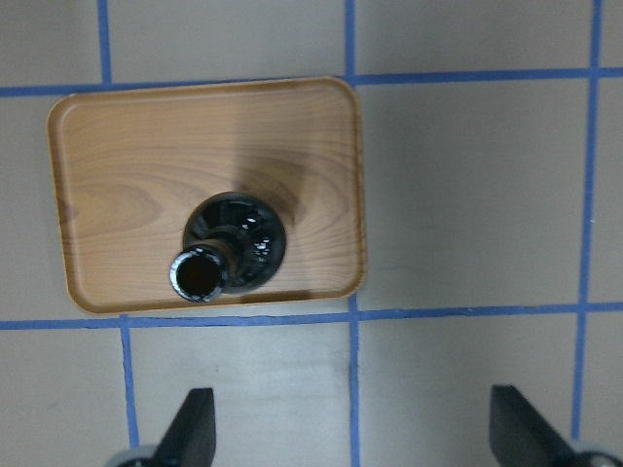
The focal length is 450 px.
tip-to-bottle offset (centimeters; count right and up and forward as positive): -7, 4, 19
